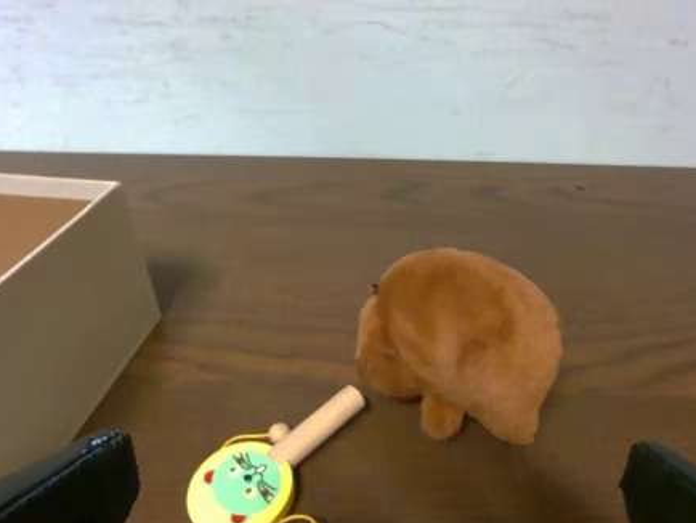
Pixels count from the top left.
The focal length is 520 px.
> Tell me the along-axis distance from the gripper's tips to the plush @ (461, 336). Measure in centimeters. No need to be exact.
Around 14 cm forward.
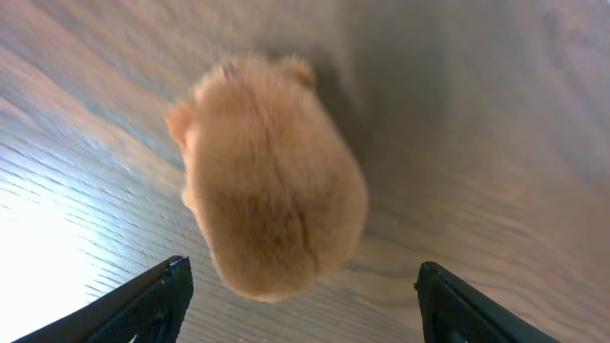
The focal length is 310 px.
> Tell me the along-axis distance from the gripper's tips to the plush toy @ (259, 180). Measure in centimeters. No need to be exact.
Around 4 cm forward.
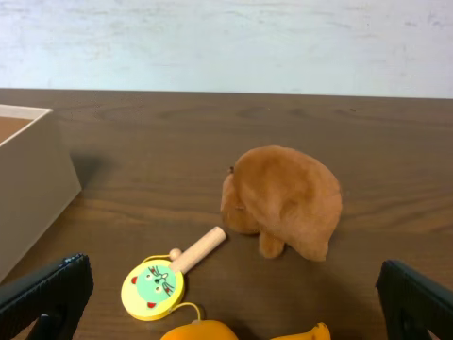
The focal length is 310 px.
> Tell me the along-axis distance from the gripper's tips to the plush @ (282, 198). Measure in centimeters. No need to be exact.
Around 14 cm forward.
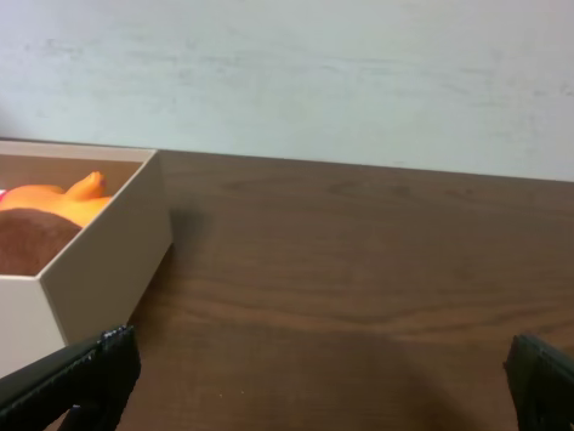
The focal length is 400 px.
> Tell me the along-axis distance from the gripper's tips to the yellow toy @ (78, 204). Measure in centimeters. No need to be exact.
Around 24 cm forward.
